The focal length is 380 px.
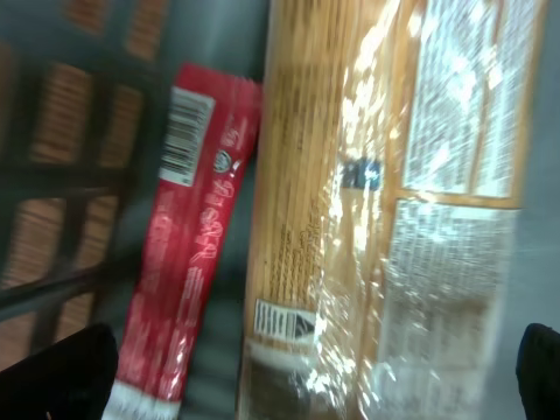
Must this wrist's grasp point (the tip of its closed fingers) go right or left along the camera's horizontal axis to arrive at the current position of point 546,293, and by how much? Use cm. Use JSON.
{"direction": "right", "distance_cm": 9.4}

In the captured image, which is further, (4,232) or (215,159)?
(215,159)

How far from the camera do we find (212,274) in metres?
0.152

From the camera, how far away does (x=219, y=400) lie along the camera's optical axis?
158 millimetres

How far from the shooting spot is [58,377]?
0.078 meters

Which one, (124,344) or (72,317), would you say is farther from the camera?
(124,344)

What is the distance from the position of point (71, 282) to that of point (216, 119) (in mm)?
75

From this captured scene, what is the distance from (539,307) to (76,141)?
170 millimetres

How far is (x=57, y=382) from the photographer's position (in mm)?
78

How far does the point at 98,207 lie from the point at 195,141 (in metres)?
0.040

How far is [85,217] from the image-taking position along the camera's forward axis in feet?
0.421

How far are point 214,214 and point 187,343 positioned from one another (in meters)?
0.054

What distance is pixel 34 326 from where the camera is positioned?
0.123 meters

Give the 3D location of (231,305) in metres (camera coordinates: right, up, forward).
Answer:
(-0.019, -0.038, 0.153)

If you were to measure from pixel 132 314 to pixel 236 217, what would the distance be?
2.31 inches

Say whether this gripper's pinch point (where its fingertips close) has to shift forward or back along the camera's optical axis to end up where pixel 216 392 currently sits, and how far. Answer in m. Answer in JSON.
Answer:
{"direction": "forward", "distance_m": 0.063}

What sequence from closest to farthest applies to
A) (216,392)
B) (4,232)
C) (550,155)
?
(4,232)
(550,155)
(216,392)

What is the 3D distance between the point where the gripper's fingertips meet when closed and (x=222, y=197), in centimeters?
7.0

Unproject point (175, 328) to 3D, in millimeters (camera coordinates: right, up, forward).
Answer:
(-41, -47, 155)

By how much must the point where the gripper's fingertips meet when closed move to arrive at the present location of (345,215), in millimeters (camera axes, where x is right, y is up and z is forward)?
(12, 33, 9)

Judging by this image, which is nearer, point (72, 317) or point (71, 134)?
point (71, 134)

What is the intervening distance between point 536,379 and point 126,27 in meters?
0.142

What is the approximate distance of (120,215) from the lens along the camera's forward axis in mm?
144

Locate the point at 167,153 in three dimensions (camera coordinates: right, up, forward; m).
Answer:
(-0.042, 0.021, 0.147)

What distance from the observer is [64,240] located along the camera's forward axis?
0.404 ft

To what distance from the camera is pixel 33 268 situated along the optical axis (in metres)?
0.116

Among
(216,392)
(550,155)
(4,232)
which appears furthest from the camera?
(216,392)
